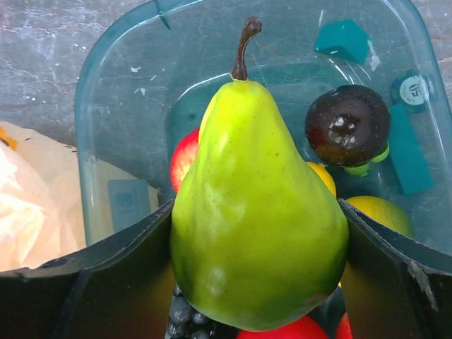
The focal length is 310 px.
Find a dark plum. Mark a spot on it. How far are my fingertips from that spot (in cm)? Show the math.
Where the fingertips would meet: at (258, 205), depth: about 14.9 cm
Dark plum: at (347, 123), depth: about 21.8 cm
Forward = object depth - fingertip depth = 21.8 - 14.9 = 6.9 cm
Right of the fingertips: about 6.3 cm
Down from the fingertips: about -5.1 cm
Straight-line distance = sqrt(forward^2 + right^2 + down^2) = sqrt(6.9^2 + 6.3^2 + (-5.1)^2) = 10.6 cm
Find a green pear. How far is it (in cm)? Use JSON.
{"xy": [259, 240], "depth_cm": 9.5}
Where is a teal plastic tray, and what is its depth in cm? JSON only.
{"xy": [149, 38], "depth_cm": 23.0}
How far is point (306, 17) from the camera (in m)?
0.290
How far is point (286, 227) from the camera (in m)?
0.096
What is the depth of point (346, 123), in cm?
21.8
